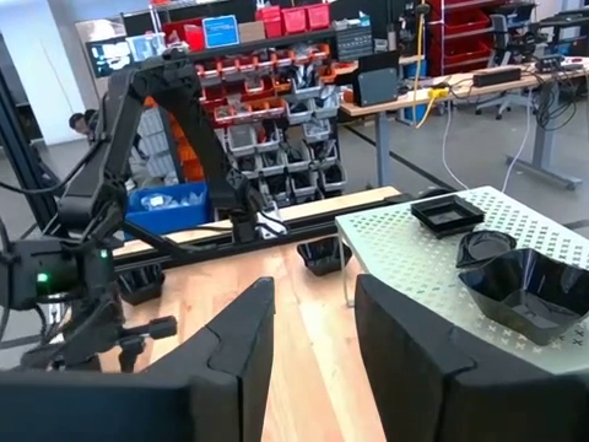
As seen in the photo, which lies farther from the camera: pixel (217, 43) or pixel (552, 269)?
Pixel (217, 43).
Along the viewing direction, how far away is pixel (176, 183)?
270cm.
Distance of pixel (293, 150) from camera < 100cm?
Nope.
Looking at this photo, what's the depth of pixel (345, 381)?
49cm.
what depth is pixel (304, 66) at
217cm.
What's the 3D distance pixel (345, 381) to pixel (304, 66)?
198cm.
How far is pixel (275, 244) from where the picture was taken?
82cm.
